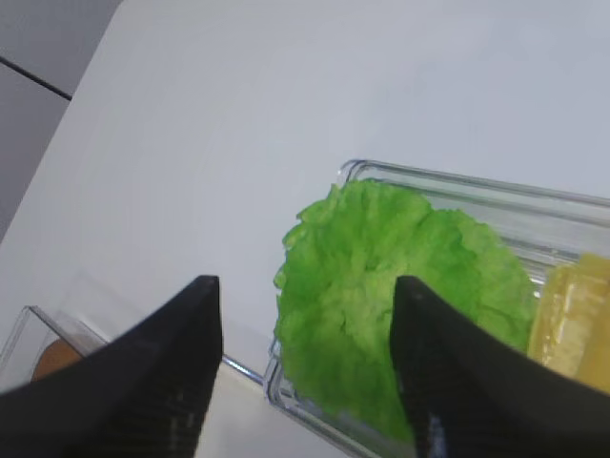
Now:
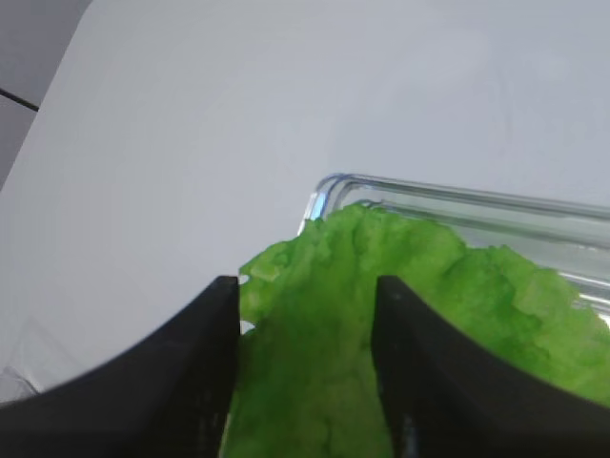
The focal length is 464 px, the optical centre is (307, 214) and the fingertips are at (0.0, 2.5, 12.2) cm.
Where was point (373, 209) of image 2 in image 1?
[376, 182]
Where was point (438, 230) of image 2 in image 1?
[413, 196]
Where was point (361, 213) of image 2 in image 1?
[367, 183]
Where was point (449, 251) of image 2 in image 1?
[420, 209]
